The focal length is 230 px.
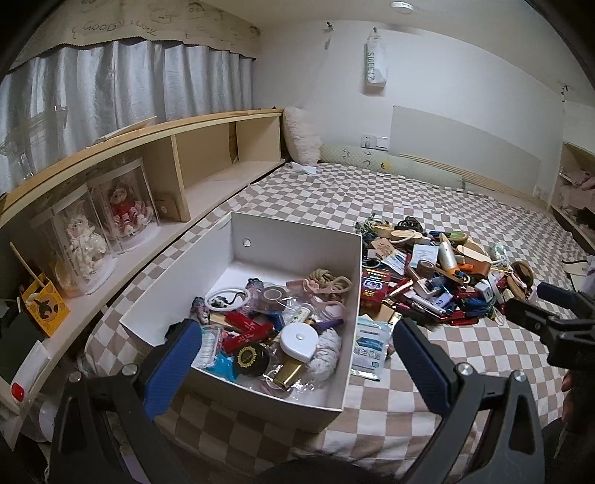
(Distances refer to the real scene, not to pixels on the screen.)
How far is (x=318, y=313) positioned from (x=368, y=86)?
1.307 meters

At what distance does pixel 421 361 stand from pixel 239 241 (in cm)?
44.1

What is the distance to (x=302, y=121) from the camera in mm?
1003

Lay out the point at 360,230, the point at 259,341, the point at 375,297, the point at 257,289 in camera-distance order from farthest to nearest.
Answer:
the point at 360,230, the point at 257,289, the point at 375,297, the point at 259,341

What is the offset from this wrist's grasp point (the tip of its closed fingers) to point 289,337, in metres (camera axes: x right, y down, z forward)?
(-0.007, 0.074, 0.160)

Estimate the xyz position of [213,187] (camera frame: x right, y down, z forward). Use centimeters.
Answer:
(-31.8, -26.1, 82.0)

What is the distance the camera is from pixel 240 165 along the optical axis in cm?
110.1

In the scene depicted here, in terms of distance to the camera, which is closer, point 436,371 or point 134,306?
point 436,371

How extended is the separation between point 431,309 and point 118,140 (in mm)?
693

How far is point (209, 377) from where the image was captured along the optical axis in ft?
0.595

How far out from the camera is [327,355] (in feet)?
0.935

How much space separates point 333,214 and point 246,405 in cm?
62.7

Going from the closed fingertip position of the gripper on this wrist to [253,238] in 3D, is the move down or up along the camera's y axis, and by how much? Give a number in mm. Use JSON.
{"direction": "up", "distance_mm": 70}

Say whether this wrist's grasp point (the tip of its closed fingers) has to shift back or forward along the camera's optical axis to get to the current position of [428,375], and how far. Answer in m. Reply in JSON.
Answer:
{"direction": "back", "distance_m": 0.062}

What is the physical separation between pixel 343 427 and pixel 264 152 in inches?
46.71

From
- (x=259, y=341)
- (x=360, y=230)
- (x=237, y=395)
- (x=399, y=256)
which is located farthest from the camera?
(x=360, y=230)

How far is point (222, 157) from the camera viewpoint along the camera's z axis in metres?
1.050

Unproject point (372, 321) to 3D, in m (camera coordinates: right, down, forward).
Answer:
(0.127, 0.108, 0.348)

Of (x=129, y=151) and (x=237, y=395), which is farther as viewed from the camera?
(x=129, y=151)

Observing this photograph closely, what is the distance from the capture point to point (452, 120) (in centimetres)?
93.7

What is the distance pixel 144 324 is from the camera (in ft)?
0.819

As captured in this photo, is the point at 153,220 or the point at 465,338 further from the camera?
the point at 153,220

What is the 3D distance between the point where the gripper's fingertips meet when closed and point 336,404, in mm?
135

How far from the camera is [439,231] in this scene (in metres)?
0.643

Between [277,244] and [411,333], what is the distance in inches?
14.89

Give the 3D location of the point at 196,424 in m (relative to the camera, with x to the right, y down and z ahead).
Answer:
(-0.131, 0.224, 0.219)

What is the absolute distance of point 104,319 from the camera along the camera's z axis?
0.319m
